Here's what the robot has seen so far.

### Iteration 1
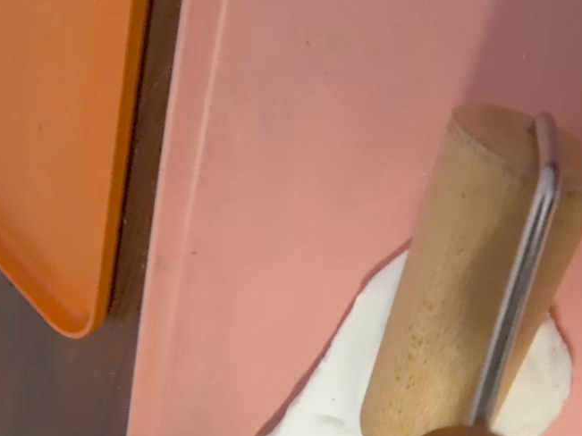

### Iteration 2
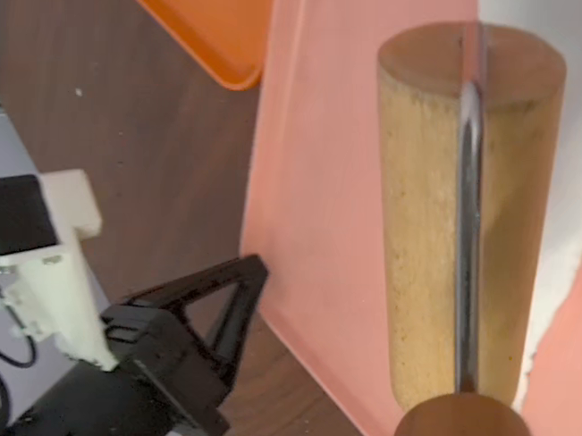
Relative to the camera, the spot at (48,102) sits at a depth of 62.9 cm.
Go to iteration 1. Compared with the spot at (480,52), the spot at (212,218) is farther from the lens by 9.9 cm.
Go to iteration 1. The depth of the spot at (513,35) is 17.1 cm.
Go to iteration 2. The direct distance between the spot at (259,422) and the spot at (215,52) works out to 24.7 cm.
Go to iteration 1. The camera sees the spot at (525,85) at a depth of 17.1 cm.
